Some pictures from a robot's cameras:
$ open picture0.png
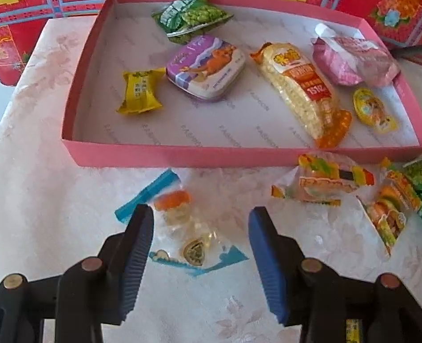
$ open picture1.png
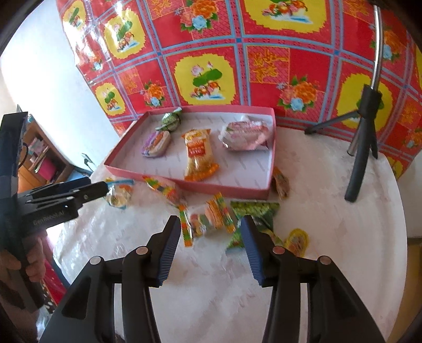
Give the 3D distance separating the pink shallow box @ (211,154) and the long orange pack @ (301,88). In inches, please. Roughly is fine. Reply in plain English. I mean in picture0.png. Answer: In the real scene, the pink shallow box @ (211,154) and the long orange pack @ (301,88) are separated by 4 in, point to point.
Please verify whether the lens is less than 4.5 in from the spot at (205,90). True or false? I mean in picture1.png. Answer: false
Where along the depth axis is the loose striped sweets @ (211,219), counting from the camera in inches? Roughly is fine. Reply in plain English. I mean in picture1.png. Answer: The z-distance from the camera to the loose striped sweets @ (211,219) is 7 in.
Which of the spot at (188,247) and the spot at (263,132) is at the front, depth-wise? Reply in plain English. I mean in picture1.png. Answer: Comparing how far the spot at (188,247) and the spot at (263,132) are from the camera, the nearer is the spot at (188,247).
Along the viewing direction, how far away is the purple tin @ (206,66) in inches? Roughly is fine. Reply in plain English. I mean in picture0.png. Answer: The purple tin @ (206,66) is at a depth of 7 in.
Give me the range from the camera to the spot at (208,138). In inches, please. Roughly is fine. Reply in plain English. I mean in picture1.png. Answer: From the lens, the spot at (208,138) is about 10 in away.
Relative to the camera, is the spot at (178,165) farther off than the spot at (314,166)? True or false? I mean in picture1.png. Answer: true
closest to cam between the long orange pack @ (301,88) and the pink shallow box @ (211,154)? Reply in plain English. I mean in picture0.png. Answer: Measured from the camera, the closer of the long orange pack @ (301,88) and the pink shallow box @ (211,154) is the pink shallow box.
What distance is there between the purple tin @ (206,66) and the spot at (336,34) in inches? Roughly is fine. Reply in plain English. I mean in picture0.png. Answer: Straight-line distance, the purple tin @ (206,66) to the spot at (336,34): 6 in.
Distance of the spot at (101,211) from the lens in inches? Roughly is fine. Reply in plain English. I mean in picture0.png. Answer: The spot at (101,211) is at a depth of 6 in.
